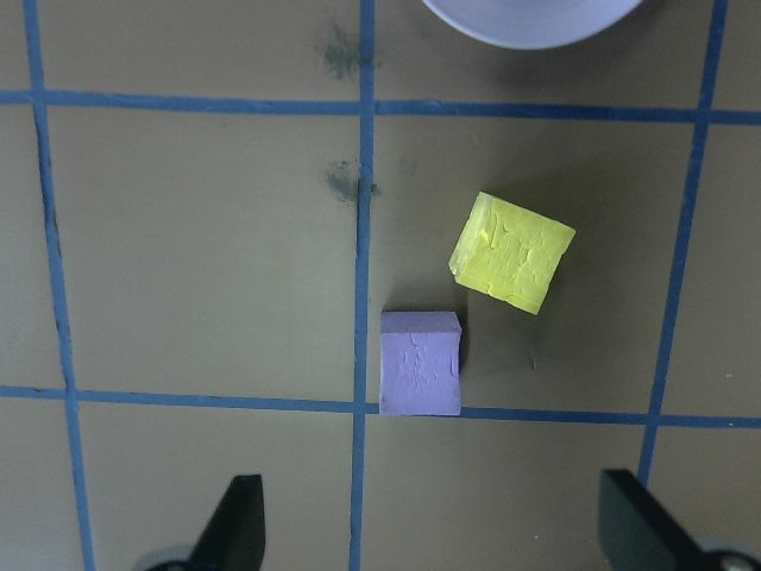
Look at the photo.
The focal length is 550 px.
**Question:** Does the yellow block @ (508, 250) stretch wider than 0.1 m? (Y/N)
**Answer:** N

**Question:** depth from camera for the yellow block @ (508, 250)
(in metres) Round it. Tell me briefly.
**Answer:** Maybe 0.36 m.

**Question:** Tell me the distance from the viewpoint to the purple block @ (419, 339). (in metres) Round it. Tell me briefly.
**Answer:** The purple block @ (419, 339) sits about 0.38 m away.

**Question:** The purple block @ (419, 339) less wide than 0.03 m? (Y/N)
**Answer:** N

